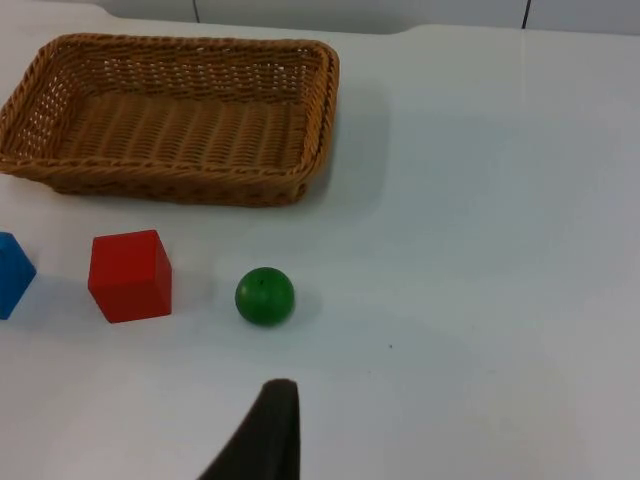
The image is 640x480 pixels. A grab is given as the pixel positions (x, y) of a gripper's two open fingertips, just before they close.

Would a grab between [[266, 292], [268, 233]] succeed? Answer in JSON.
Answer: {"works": false, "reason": "finger_hits_object"}

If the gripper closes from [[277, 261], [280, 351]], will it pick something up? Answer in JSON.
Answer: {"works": true}

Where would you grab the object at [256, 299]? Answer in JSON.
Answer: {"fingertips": [[224, 314], [309, 295]]}

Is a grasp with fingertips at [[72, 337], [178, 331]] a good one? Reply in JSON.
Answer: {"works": false, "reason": "misses"}

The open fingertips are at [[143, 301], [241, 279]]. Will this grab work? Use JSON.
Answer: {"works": false, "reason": "finger_hits_object"}

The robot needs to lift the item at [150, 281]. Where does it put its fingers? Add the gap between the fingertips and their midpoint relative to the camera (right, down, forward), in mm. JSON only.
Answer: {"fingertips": [[83, 304], [174, 251]], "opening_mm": 78, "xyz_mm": [-145, 15, 470]}

